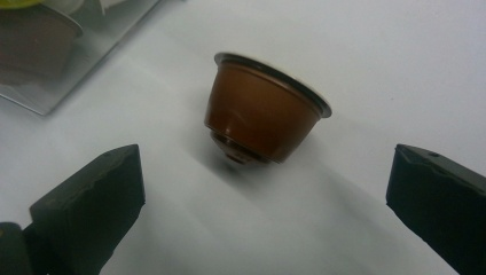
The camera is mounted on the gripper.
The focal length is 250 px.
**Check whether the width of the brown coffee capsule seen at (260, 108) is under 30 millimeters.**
nope

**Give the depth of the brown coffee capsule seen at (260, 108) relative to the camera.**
~0.087 meters

